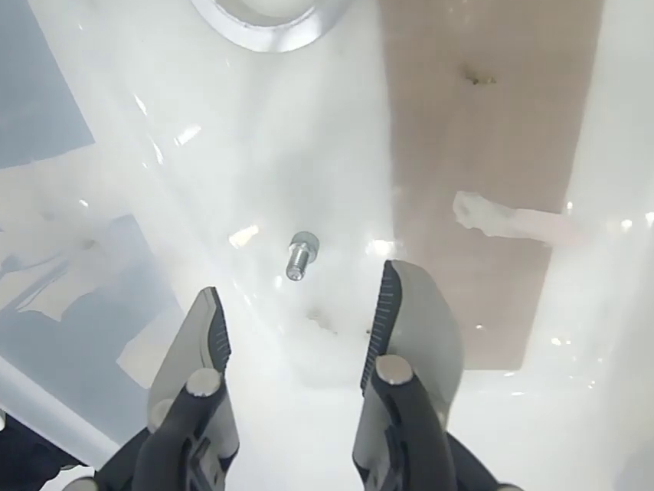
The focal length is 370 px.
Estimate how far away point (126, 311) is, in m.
0.132
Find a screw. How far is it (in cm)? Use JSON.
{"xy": [305, 247], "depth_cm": 15.7}
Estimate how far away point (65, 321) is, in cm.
10.5
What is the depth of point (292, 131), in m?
0.129
